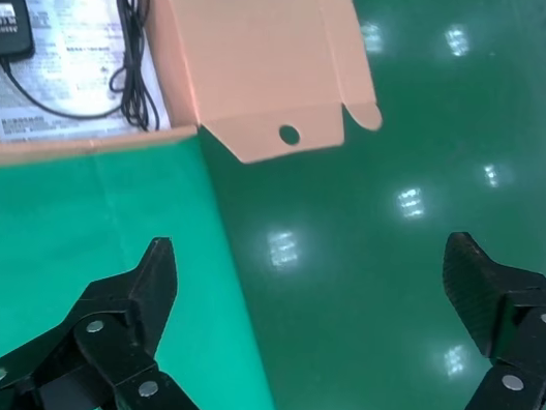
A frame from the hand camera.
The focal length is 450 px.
(1) I want to know how far the spot at (339,168) is from the camera. Report lengths in cm. Number only.
Solution: 59.0
(2) What's the as-the-crow-flies distance from the spot at (339,168) to the spot at (57,2) in cm? Number only.
Solution: 35.6
(3) Given 100 cm, is the spot at (255,287) nearer the camera than that? True or false?
Solution: True.
(4) Nearer to camera: the spot at (328,104), or the spot at (27,246)?
Solution: spot at (27,246)
(5) Which is closer to the camera if you compare the spot at (61,20) and the spot at (6,151)?
Solution: spot at (6,151)
(6) distance from camera to the spot at (57,2) in cm? Number only.
Solution: 40.0
